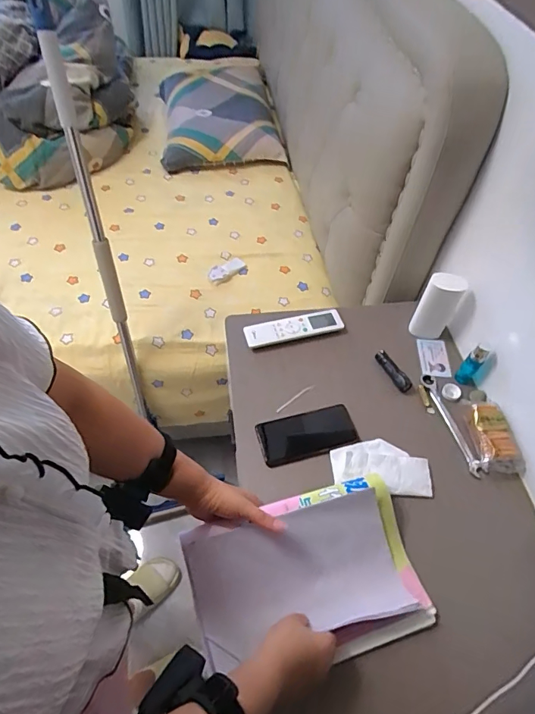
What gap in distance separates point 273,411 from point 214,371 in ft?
1.26

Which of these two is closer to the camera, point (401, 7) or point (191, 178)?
point (401, 7)

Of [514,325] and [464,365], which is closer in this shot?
[514,325]

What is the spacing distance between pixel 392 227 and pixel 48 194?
1037 millimetres

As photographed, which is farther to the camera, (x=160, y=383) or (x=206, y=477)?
(x=160, y=383)

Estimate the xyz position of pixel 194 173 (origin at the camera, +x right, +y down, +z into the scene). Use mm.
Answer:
(-235, -589, 1413)

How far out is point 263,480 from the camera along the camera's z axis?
0.79 m

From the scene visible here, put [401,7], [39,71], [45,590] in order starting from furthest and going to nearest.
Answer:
[39,71] → [401,7] → [45,590]

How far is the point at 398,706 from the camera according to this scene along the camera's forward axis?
53.2 centimetres

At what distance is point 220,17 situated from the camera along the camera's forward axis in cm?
174.7

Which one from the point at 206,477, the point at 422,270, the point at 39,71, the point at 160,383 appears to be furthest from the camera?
the point at 39,71

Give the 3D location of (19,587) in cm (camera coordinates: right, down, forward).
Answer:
(-13.5, 12.6, 23.9)

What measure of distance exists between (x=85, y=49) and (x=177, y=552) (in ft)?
5.08

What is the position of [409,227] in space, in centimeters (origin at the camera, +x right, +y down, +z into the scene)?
(28.3, -25.9, 87.5)

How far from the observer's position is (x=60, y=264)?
4.018 feet

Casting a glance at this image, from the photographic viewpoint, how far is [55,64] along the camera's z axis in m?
0.73

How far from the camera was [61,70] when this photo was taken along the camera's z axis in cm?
74.2

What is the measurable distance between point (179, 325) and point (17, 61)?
3.076ft

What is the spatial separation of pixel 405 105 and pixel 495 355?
0.47 m

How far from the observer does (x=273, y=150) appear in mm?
1419

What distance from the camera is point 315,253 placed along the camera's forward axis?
1275mm

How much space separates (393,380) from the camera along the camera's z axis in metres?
0.80

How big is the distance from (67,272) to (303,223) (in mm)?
688
